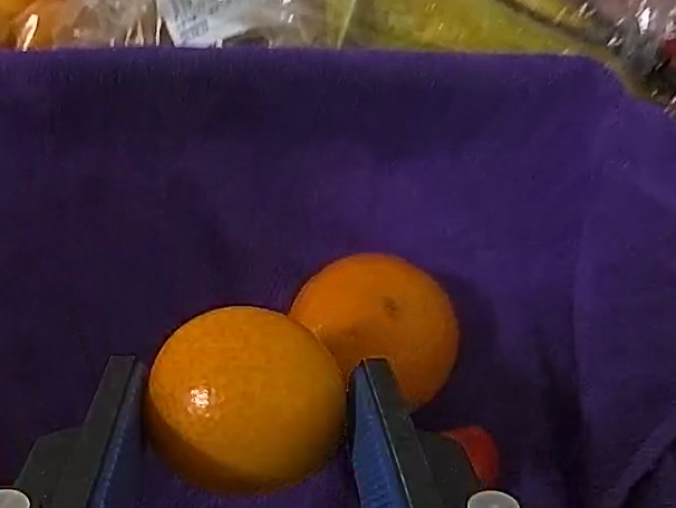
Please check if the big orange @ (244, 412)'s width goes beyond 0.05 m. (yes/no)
No

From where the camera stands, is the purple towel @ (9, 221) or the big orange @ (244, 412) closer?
big orange

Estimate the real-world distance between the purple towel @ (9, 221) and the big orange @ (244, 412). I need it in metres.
0.147

